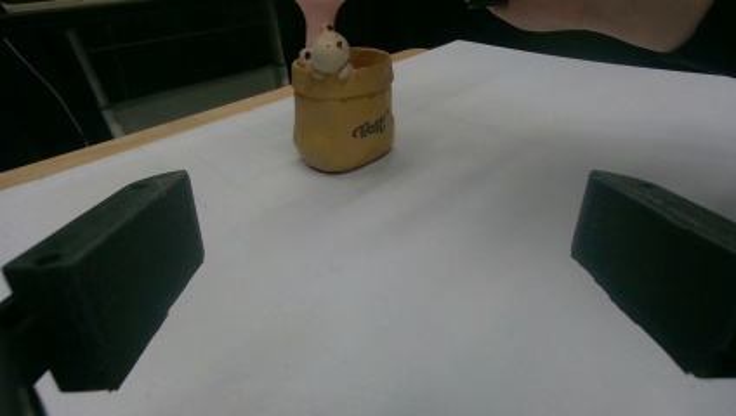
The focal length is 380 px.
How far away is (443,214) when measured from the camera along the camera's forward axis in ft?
0.824

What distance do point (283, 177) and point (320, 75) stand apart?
8.7 cm

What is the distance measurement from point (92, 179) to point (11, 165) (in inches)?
53.49

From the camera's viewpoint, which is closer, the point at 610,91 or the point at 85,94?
the point at 610,91

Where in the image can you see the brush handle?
(318, 9)

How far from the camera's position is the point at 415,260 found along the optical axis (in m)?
0.215

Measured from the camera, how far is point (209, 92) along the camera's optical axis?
5.588 ft

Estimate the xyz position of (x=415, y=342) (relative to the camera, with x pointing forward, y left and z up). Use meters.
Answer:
(0.171, -0.021, -0.061)

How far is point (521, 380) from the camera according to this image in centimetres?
15.4

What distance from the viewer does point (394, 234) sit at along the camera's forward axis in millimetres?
235

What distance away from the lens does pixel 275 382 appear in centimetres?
15.8

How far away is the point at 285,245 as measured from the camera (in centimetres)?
23.2

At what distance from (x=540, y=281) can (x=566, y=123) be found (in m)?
0.224

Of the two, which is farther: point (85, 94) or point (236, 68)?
point (236, 68)

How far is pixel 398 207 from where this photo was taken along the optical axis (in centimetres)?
26.0

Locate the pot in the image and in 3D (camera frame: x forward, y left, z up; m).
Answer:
(344, 118), at (0.274, 0.018, 0.066)

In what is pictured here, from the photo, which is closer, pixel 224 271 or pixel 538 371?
pixel 538 371

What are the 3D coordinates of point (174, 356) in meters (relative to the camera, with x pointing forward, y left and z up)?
(0.171, 0.089, -0.067)

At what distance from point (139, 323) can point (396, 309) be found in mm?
134
